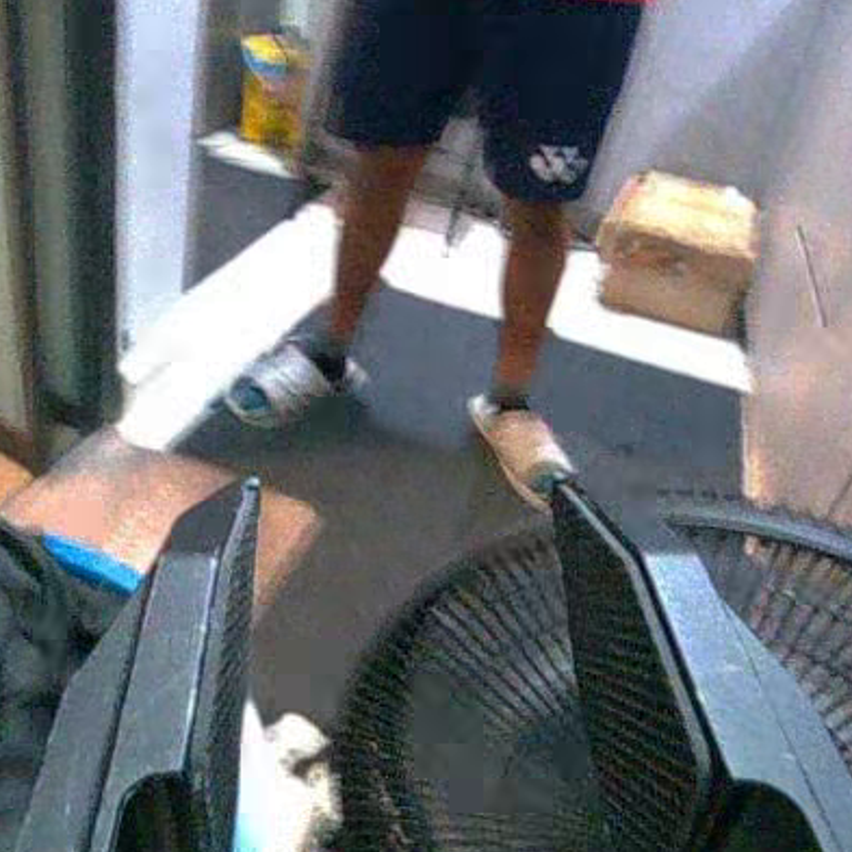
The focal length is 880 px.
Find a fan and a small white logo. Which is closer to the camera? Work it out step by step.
Fan: pixel (480, 766), depth ≈ 45.1 cm
Small white logo: pixel (553, 163), depth ≈ 114.7 cm
Compare the depths: 45.1 < 114.7
Closer: fan
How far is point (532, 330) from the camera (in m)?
1.350
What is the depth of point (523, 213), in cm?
123.4
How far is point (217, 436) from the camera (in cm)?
138.6
